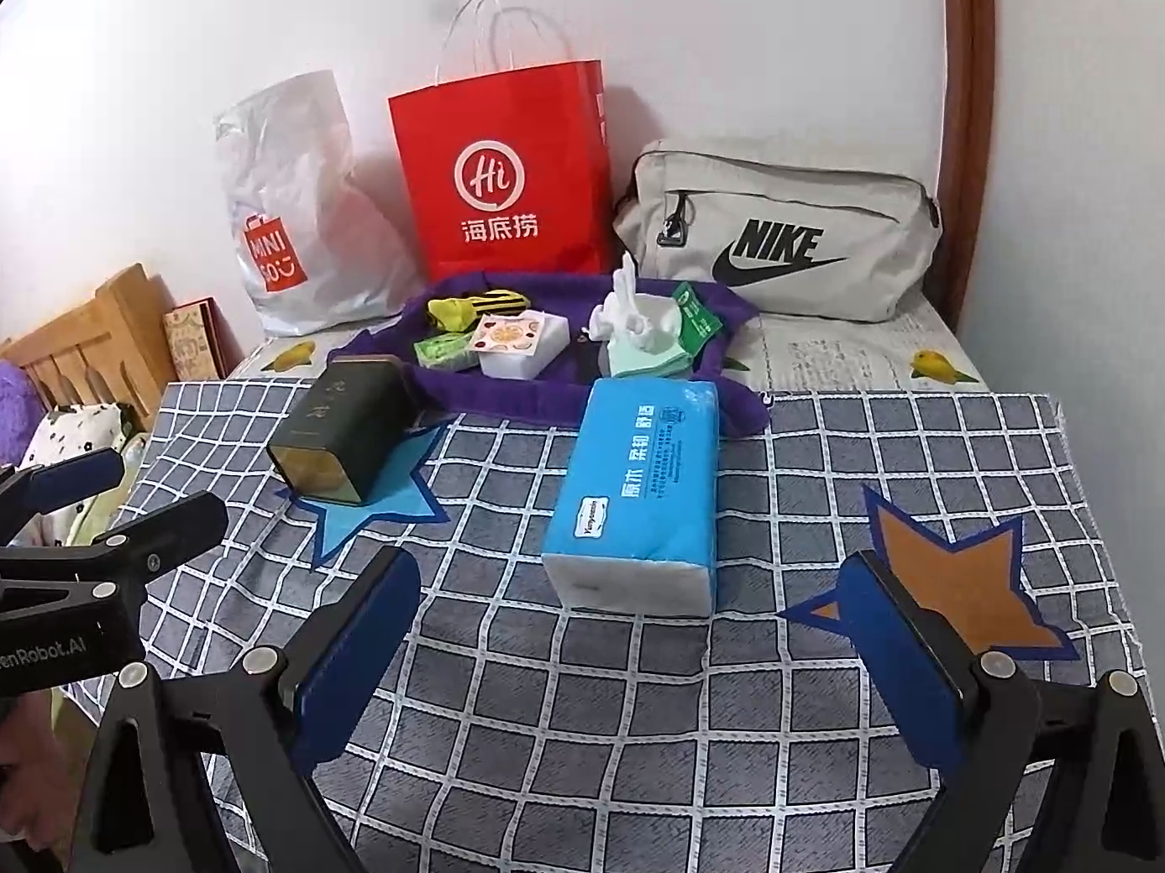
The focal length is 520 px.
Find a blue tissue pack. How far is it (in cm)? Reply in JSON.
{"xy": [629, 541], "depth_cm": 25.8}
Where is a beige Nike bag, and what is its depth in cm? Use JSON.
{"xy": [802, 231], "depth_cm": 49.9}
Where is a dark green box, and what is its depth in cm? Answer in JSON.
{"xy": [331, 446], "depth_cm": 32.9}
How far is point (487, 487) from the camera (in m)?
0.372
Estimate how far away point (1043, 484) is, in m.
0.317
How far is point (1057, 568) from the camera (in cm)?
25.3
